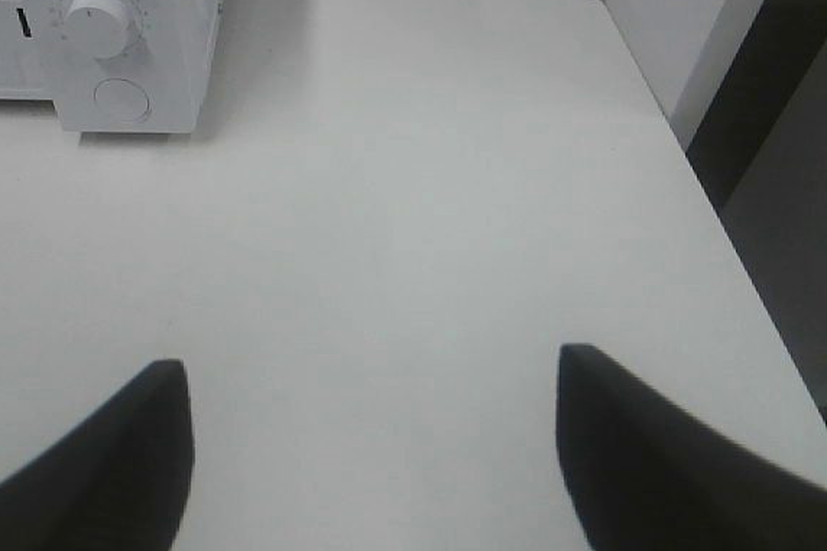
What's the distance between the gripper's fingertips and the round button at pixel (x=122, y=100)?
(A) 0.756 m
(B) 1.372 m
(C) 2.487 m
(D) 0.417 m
D
